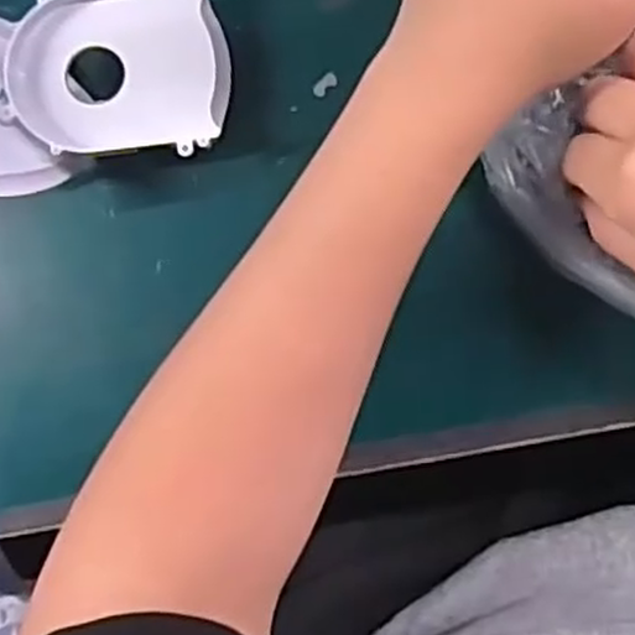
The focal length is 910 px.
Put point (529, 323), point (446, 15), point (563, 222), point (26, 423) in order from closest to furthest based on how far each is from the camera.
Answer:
point (446, 15), point (563, 222), point (529, 323), point (26, 423)

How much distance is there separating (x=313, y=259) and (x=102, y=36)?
0.139 meters

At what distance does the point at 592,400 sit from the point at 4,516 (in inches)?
9.36

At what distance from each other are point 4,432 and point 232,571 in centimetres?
13.6

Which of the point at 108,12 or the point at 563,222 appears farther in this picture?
the point at 108,12

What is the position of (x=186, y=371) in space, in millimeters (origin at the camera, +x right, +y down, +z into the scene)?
(-43, 17, 305)

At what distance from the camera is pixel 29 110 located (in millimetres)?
352

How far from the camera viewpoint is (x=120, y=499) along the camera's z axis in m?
0.302

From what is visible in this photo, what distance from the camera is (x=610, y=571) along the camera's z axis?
1.219ft

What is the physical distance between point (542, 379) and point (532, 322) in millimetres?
22

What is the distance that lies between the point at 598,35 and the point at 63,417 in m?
0.258

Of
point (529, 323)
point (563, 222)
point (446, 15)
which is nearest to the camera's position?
point (446, 15)

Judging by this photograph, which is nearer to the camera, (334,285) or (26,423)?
(334,285)

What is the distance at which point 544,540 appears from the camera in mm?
403

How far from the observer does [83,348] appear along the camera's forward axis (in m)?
0.385

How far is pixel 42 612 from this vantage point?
29.8 cm

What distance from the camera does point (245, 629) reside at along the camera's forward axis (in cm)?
31.4

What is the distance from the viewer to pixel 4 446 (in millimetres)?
389

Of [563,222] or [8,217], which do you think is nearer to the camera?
[563,222]

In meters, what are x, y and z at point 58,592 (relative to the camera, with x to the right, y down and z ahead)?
(-0.081, 0.085, 0.300)

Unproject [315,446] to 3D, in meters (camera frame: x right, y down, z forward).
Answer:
(0.000, 0.043, 0.315)

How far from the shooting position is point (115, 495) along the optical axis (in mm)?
304

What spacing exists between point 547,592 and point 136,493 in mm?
180
